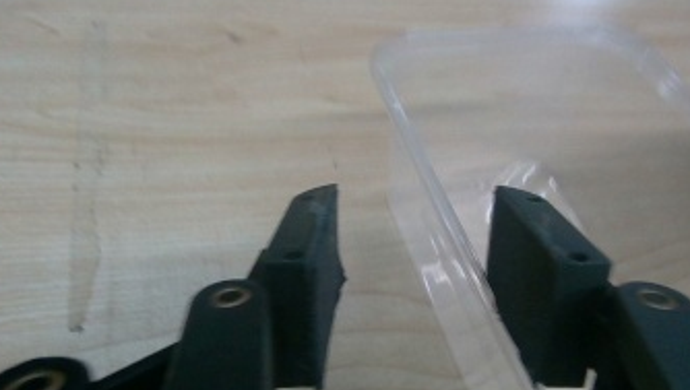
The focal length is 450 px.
[request] Along the viewing direction, how far away is the desk at 143,116, in centimetres? Digits only.
[reply] 19.7
[request] Work out how much farther the surface at 242,112 lies from the camera than the surface at 529,351 does. (Unit: centimetres) Digits only.
[reply] 12.6
[request] How far from the surface at 277,69 is the desk at 143,116, in centimetres? Digits only.
[reply] 6.6
[request] does the camera sit more than 15 cm from the surface at 277,69
Yes or no?
[reply] Yes.
[request] what is distance of the surface at 172,157 to the camera
(Unit: centimetres) Digits only.
[reply] 18.7
[request] If I'm looking through this camera, how far away is the surface at 606,242, in centimetres? Digits only.
[reply] 19.1
[request] From where the camera sits, does the surface at 670,327 lie nearer than the surface at 426,341? Yes or no?
[reply] Yes.
